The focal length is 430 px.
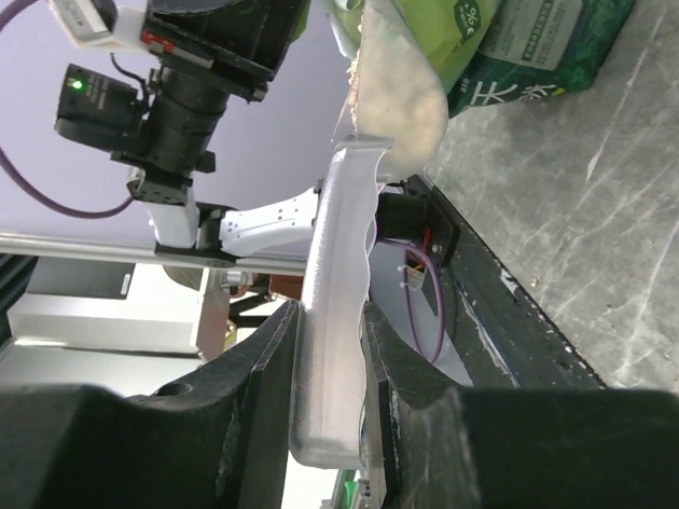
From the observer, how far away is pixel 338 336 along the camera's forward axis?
0.445ft

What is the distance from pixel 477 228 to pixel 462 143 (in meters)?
0.12

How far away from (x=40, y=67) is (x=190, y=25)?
54.1cm

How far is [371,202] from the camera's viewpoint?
161 mm

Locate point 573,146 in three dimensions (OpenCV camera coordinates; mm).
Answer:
(177, -82, 313)

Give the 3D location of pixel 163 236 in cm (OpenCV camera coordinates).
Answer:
(-25.1, -2.5, 60.7)

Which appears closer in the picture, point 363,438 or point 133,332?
point 363,438

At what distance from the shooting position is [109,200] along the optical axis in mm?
794

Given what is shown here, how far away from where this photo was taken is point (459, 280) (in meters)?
0.48

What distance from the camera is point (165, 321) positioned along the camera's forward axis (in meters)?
3.36

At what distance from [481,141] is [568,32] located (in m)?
0.18

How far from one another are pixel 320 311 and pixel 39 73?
78.8cm

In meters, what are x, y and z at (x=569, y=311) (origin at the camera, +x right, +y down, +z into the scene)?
(0.167, 0.041, 0.303)

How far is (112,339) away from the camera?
337.8 centimetres

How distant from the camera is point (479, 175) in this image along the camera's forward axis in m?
0.46

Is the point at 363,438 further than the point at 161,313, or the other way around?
the point at 161,313

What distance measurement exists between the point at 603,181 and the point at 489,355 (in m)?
0.19

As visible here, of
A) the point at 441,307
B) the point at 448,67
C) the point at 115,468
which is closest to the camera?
the point at 115,468

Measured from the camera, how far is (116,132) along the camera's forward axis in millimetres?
358

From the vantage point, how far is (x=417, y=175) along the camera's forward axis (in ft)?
2.13

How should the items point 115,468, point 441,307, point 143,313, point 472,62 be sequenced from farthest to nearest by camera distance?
point 143,313
point 441,307
point 472,62
point 115,468

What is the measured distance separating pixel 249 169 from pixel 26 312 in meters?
3.33
